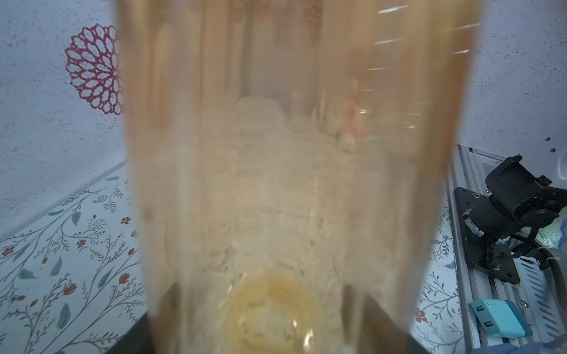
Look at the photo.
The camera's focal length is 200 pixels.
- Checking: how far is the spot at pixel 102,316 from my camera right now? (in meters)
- roughly 0.276 m
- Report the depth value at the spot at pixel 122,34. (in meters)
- roughly 0.318 m
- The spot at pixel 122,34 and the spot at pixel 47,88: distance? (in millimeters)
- roughly 171 mm
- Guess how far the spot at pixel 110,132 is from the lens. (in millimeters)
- roughly 459 mm
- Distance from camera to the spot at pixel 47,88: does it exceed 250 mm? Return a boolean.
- true
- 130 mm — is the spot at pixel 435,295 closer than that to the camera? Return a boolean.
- false
